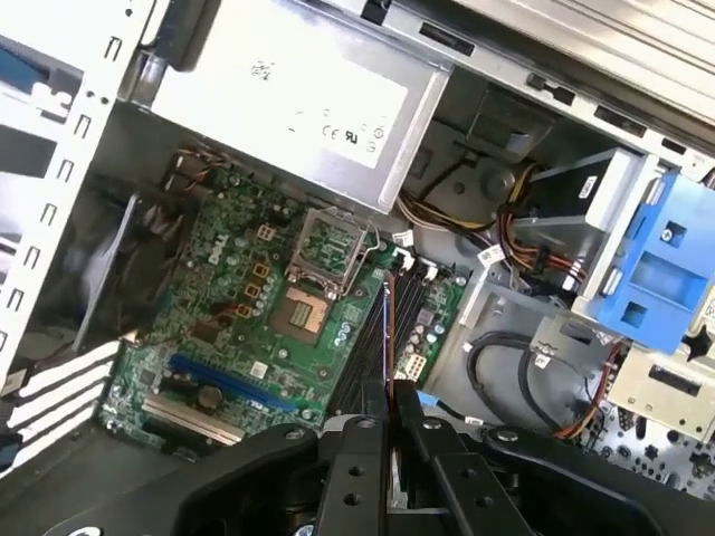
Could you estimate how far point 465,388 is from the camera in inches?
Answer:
approximately 15.5 inches
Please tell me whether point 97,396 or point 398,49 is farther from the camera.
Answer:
point 97,396
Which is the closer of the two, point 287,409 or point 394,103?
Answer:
point 394,103
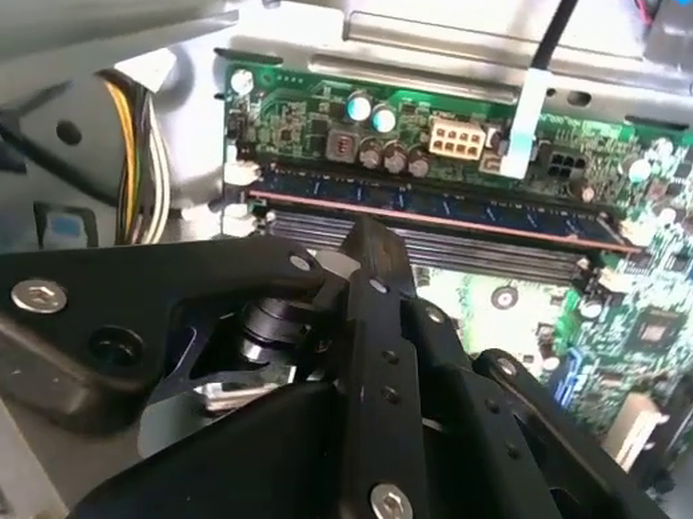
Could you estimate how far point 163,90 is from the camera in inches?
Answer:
approximately 8.0 inches
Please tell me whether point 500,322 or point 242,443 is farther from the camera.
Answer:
point 500,322
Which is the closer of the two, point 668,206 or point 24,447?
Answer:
point 24,447
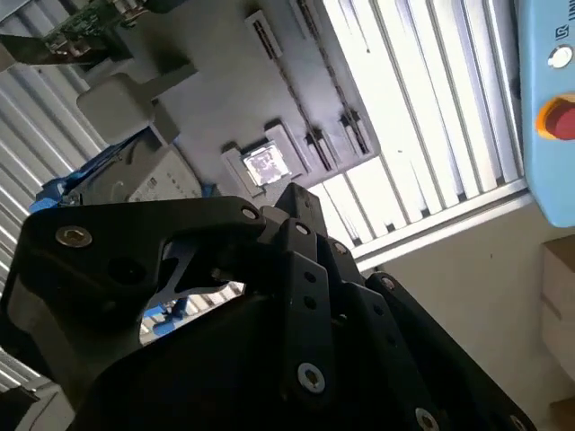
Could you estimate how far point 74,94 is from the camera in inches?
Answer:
approximately 12.5 inches
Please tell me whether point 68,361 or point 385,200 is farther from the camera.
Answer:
point 385,200
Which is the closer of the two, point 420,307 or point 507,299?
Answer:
point 420,307
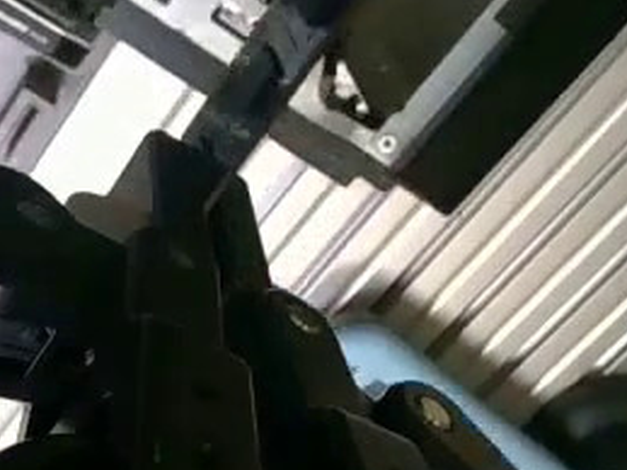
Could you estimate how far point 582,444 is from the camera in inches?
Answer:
approximately 20.7 inches
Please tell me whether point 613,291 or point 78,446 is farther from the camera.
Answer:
point 613,291
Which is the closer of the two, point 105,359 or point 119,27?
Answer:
point 105,359
